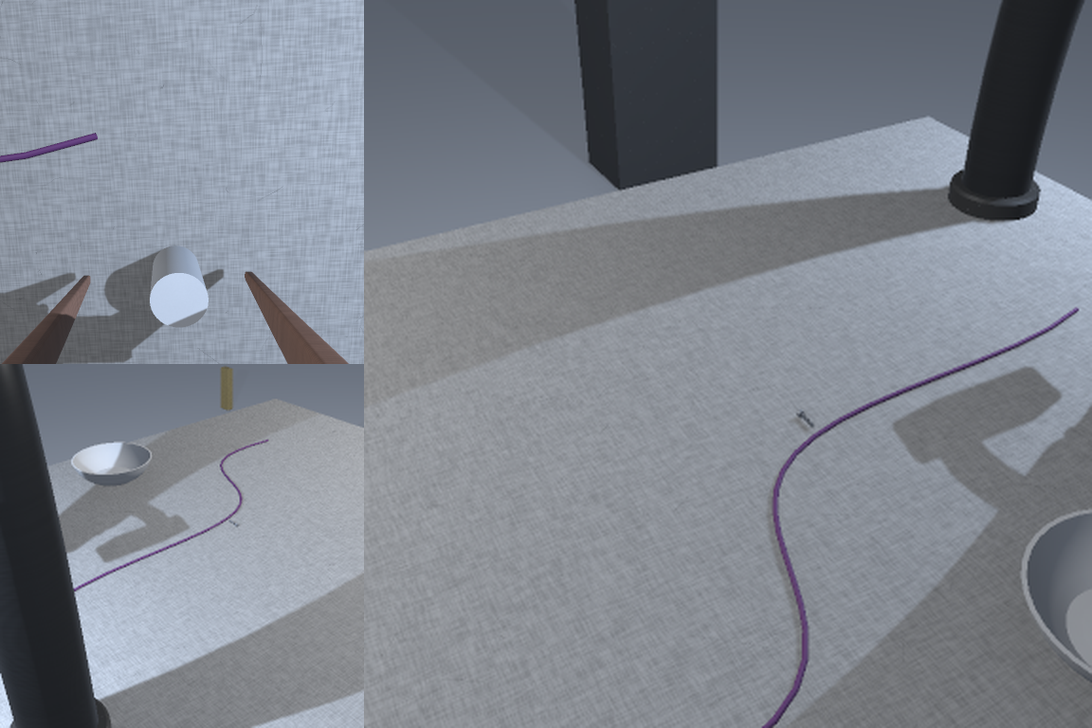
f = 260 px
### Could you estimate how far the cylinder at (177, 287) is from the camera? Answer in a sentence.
Relative to the camera, the cylinder at (177, 287) sits at a depth of 0.118 m.

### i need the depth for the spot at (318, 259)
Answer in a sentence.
The picture puts the spot at (318, 259) at a depth of 0.158 m.

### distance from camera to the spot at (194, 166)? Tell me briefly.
The spot at (194, 166) sits 0.145 m from the camera.

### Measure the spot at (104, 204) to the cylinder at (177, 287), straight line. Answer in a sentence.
Taking depth into account, the spot at (104, 204) and the cylinder at (177, 287) are 0.061 m apart.

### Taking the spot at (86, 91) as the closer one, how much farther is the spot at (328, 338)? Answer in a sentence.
The camera's distance to the spot at (328, 338) is greater than its distance to the spot at (86, 91) by 0.029 m.

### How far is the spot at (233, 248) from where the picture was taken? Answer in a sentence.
The camera is separated from the spot at (233, 248) by 0.153 m.

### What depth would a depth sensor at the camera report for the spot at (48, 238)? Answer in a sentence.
The camera's distance to the spot at (48, 238) comes out to 0.144 m.

